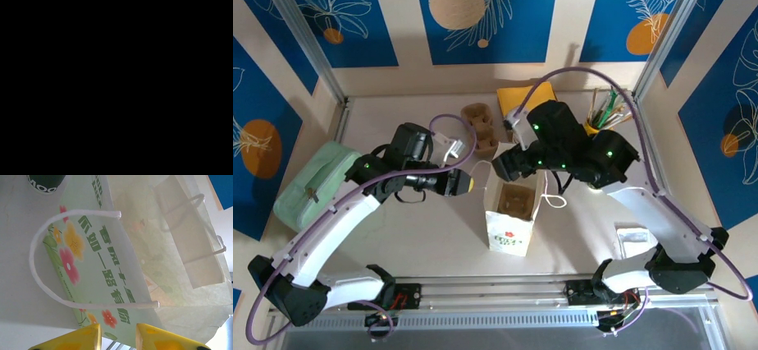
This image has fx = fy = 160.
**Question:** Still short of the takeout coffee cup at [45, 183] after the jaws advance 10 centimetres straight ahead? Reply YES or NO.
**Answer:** YES

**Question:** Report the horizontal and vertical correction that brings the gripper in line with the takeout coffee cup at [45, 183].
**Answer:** left: 14.3 centimetres; up: 9.5 centimetres

